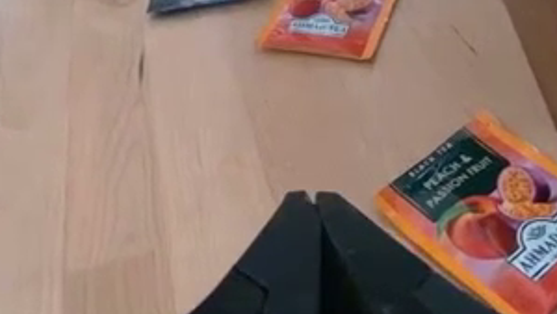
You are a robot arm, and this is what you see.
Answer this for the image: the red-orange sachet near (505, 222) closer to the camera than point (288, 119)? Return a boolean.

true

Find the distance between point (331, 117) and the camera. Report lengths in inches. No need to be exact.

11 inches

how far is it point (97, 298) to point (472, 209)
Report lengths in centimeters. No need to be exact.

15 centimeters

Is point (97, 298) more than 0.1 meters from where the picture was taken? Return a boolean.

true

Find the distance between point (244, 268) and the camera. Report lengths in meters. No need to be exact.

0.08 meters

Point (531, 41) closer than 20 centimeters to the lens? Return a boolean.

false

